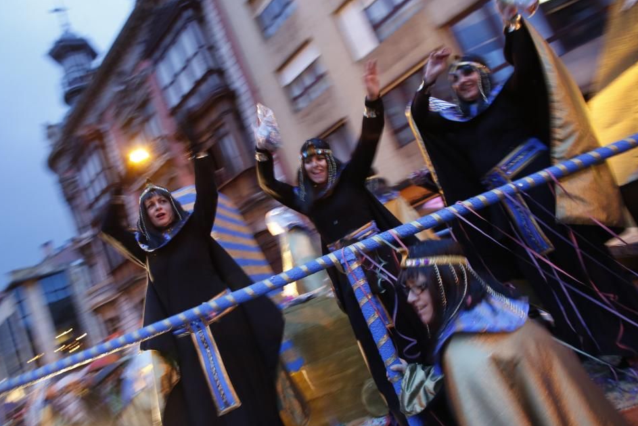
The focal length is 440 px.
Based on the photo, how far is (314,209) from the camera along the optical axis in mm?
2832

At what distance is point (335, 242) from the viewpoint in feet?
9.05

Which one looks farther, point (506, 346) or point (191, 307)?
point (191, 307)

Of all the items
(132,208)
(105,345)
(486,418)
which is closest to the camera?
(486,418)

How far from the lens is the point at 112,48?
56.8 ft

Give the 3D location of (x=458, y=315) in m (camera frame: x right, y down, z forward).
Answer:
(0.50, 0.37, 1.57)

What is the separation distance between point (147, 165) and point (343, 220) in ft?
51.6

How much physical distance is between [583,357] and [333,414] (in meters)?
1.88

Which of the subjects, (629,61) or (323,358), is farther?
(323,358)

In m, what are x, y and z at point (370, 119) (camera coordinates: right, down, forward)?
(0.31, -0.57, 2.65)

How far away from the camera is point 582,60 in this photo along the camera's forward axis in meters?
7.47

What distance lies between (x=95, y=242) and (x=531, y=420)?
77.9ft

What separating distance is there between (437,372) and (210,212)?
1702 millimetres

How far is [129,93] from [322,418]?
17317mm

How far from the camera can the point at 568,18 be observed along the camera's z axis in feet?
25.4

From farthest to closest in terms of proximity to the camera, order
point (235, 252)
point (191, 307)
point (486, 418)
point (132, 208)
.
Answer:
1. point (132, 208)
2. point (235, 252)
3. point (191, 307)
4. point (486, 418)

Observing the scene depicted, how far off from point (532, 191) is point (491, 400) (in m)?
1.52

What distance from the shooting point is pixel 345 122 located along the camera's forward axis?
1151cm

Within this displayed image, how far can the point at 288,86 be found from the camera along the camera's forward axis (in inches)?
513

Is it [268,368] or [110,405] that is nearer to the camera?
[268,368]

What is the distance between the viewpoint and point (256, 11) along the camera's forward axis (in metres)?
13.5

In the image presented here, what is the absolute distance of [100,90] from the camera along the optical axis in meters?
19.2

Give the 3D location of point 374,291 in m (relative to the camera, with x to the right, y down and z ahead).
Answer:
(0.32, 0.46, 2.54)
